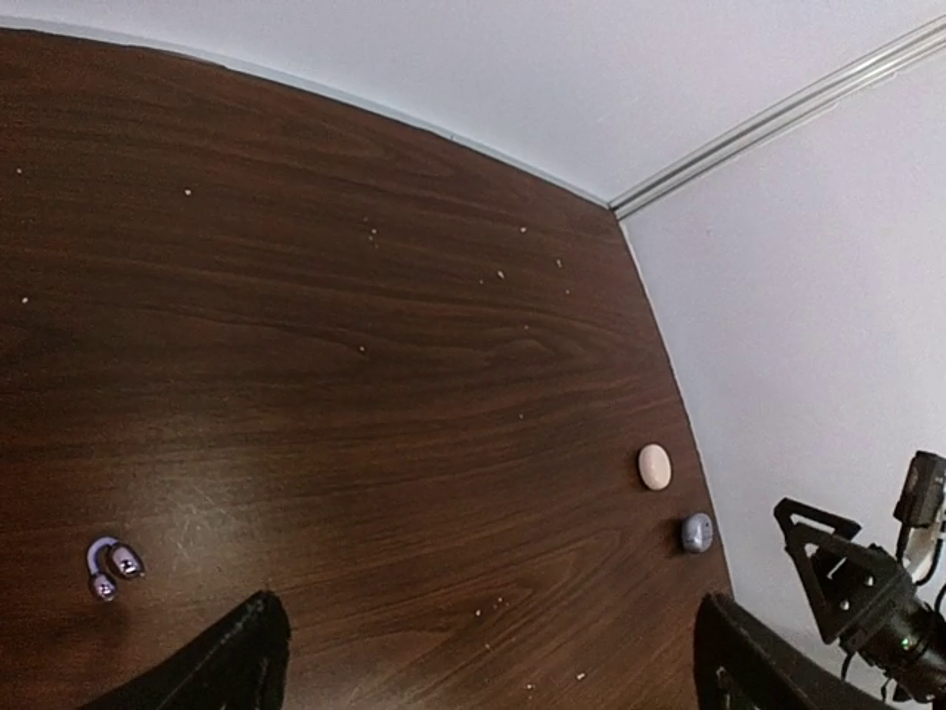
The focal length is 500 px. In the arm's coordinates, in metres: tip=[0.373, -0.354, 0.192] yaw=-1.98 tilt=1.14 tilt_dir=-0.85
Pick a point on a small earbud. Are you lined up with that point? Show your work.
Small earbud: pixel (123, 558)
Going straight down, the gripper lands at: (242, 614)
Error right in the image ≈ -0.064 m
Error up in the image ≈ 0.012 m
Image right, in the arm's axes = (cos(yaw), sin(yaw)) = (cos(-1.98), sin(-1.98)) = (-0.398, -0.917)
Image up, in the arm's axes = (-sin(yaw), cos(yaw)) = (0.917, -0.398)
Move = error right × image right + error up × image up = -0.064 × (-0.398, -0.917) + 0.012 × (0.917, -0.398) = (0.036, 0.054) m
New position = tip + move = (0.373, -0.354) + (0.036, 0.054) = (0.409, -0.300) m
Distance to move = √(0.036² + 0.054²) = 0.065 m
Lined up (within 0.02 m)? 0.065 ≥ 0.02, so no
